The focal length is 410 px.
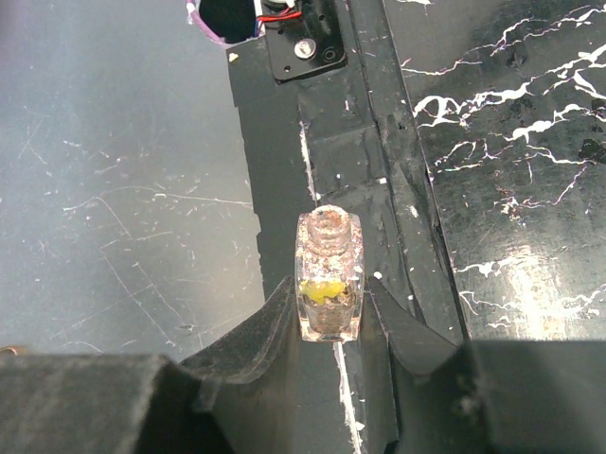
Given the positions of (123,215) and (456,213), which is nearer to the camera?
(456,213)

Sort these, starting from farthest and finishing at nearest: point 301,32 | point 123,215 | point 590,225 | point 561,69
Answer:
point 123,215, point 301,32, point 561,69, point 590,225

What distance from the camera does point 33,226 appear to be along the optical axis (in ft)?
1.44

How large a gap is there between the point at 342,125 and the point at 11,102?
1.262ft

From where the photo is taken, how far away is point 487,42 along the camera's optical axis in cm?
32.5

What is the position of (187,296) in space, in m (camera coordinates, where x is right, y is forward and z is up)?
(-0.100, 0.366, -0.061)

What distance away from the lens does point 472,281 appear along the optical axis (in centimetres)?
29.4

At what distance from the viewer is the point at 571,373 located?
37 mm

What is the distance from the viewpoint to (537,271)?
280 mm

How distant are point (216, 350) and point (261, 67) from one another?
1.149 ft

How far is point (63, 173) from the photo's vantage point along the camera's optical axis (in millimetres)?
440

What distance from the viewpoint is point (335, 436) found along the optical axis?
0.101 ft

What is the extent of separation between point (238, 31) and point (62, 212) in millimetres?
251

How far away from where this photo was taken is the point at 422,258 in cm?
31.7

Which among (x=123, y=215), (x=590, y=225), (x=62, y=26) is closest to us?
(x=590, y=225)

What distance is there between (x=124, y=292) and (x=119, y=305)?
0.039 feet

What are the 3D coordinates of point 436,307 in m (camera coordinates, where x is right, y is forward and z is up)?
(0.102, 0.305, -0.062)

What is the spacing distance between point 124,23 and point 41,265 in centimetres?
26.7

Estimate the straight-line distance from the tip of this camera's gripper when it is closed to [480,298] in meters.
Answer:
0.19

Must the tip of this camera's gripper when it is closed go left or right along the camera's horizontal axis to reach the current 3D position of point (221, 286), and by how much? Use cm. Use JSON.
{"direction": "left", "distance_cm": 7.4}

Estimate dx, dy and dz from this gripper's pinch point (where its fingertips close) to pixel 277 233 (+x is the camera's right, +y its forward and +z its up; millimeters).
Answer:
(-25, 201, 14)

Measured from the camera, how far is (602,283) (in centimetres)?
26.5

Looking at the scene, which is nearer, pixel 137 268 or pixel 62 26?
pixel 137 268

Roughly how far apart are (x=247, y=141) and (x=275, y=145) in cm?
2.7

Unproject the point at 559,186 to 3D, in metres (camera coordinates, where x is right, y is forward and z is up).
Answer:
(0.189, 0.286, 0.030)

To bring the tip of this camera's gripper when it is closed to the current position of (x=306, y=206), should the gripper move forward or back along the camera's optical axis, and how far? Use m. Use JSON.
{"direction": "forward", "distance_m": 0.198}

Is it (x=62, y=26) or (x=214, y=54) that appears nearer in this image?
(x=214, y=54)
